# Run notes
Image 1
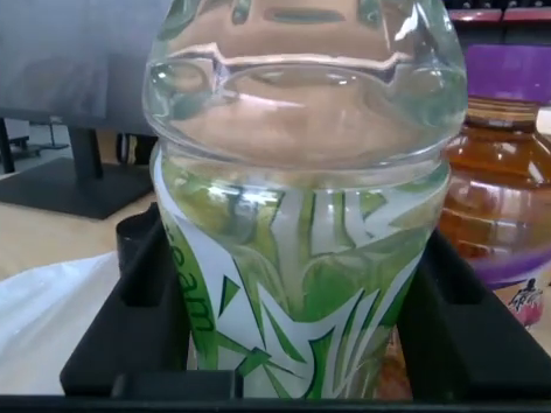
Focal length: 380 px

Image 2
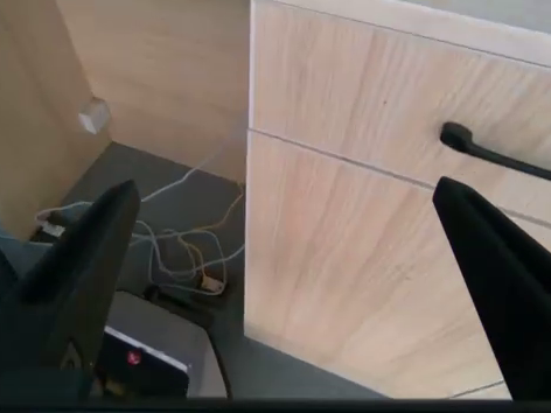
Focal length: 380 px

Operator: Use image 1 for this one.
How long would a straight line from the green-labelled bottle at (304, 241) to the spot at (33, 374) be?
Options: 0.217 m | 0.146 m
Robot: 0.217 m
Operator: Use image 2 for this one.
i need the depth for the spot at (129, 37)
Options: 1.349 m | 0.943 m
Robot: 0.943 m
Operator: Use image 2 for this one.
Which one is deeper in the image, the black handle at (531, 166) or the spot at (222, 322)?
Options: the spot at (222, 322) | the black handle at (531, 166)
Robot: the spot at (222, 322)
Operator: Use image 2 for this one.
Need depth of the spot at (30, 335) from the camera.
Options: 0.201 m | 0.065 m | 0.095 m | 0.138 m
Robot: 0.065 m
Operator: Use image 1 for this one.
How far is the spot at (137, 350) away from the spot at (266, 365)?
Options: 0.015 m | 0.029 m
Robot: 0.029 m
